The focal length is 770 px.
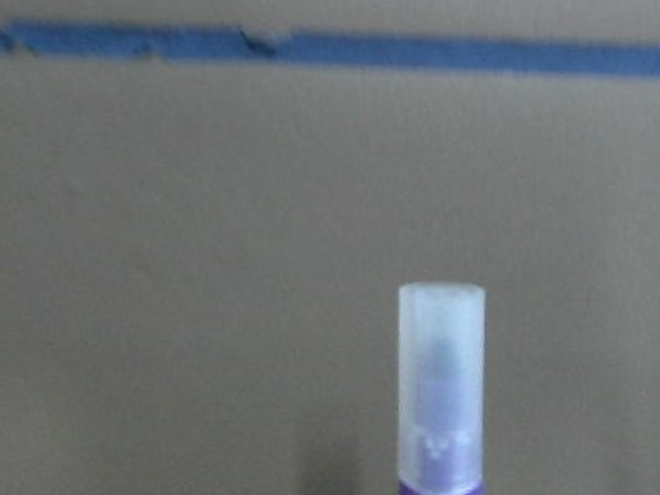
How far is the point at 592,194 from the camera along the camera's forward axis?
21.5 centimetres

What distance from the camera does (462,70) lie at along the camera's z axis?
0.217 m

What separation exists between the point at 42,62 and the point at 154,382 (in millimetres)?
96

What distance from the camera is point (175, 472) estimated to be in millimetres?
216

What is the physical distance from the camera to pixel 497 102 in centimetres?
21.7

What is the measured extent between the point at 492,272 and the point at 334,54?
77 millimetres

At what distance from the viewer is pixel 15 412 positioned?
0.715 ft

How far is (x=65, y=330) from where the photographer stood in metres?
0.218

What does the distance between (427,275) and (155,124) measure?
0.289 ft

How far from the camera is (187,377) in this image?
0.711 feet

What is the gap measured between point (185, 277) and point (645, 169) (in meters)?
0.134

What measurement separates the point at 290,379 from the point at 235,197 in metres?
0.053

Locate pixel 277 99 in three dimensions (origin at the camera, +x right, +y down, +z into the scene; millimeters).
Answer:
(-15, -42, 219)

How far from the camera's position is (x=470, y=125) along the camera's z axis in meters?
0.217

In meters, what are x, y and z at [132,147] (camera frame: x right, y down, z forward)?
(-0.056, -0.028, 0.220)

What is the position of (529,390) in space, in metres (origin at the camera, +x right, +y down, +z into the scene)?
(0.055, 0.039, 0.213)

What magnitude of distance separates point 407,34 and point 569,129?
0.054 m

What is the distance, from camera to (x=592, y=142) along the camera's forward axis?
0.707 ft
